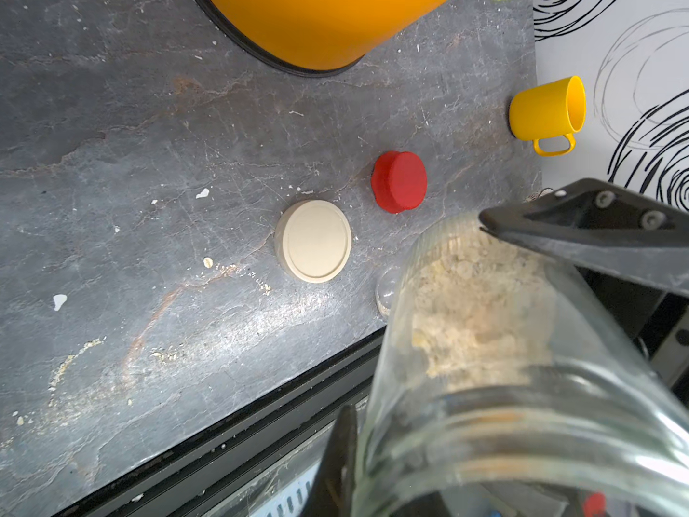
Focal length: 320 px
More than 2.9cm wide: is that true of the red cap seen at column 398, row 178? yes
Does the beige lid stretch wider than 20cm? no
